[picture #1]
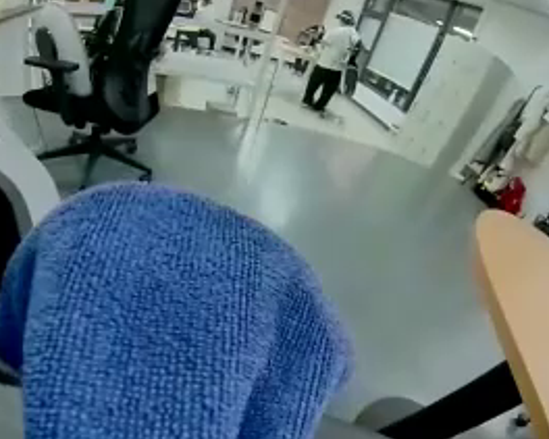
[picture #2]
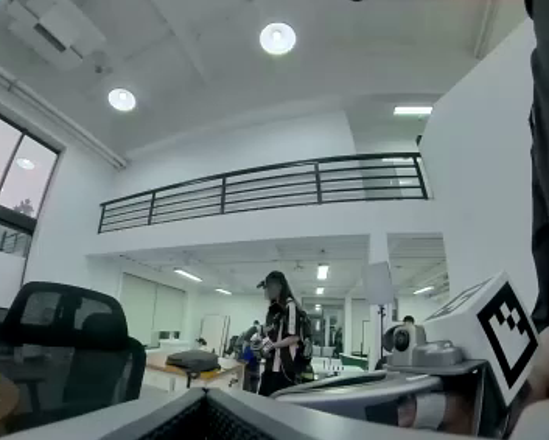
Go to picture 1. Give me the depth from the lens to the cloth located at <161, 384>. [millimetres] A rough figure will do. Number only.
53

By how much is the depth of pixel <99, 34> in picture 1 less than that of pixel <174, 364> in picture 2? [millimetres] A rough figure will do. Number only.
295

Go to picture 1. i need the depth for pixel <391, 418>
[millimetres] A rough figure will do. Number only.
1097

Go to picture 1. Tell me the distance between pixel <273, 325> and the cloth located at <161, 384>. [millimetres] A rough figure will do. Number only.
30

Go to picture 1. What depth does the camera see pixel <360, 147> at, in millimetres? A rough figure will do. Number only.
3725

